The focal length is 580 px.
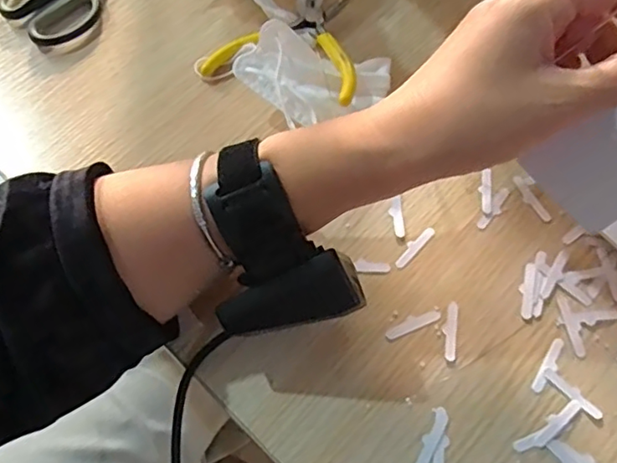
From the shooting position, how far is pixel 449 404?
0.317 meters

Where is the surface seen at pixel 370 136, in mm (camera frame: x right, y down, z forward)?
(28, -44, 271)

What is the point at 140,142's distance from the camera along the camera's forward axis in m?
0.379

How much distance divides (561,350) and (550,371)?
0.013 metres

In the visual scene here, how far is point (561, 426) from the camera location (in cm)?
31.3

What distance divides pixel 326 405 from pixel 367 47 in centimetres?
24.6

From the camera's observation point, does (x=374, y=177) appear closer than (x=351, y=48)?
Yes

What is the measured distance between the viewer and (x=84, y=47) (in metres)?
0.412

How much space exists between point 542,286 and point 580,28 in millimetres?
140

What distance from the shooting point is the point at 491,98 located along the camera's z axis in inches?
10.21

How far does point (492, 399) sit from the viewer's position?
320 millimetres

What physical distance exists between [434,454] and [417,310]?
2.94 inches

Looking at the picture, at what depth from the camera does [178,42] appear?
0.415 m

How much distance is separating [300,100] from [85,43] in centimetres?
17.3

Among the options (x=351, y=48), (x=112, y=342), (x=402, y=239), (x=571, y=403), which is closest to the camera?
(x=112, y=342)

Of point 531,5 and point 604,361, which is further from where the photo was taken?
point 604,361

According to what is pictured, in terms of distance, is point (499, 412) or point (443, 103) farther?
point (499, 412)

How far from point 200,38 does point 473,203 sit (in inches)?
8.77

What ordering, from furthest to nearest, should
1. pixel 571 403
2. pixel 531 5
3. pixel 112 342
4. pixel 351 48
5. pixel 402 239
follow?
pixel 351 48, pixel 402 239, pixel 571 403, pixel 112 342, pixel 531 5

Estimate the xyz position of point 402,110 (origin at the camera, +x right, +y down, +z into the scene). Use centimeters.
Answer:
(4.2, -5.6, 27.2)

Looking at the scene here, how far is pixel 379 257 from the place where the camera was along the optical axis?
34.9cm

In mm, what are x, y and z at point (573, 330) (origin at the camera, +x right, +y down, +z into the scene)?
(143, 53, 335)

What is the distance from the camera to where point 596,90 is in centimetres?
25.6
